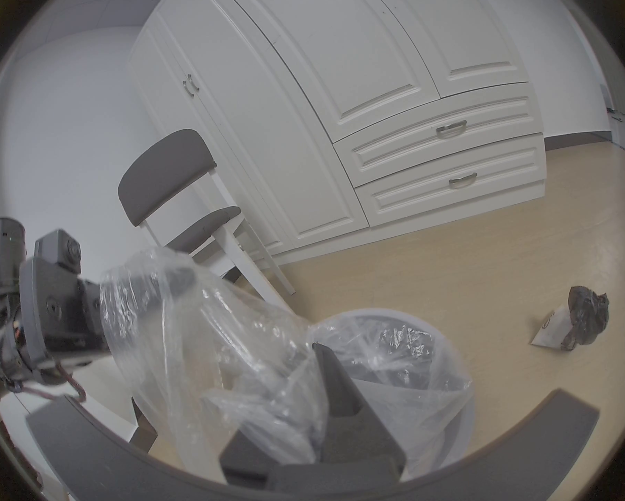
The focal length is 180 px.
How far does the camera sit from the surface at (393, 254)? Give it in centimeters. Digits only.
64.9
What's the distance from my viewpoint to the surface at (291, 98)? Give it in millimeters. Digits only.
518
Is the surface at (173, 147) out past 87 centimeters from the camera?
no
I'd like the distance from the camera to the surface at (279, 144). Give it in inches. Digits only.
25.1
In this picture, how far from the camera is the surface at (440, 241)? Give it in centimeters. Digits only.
56.7
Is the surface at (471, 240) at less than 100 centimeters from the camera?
yes
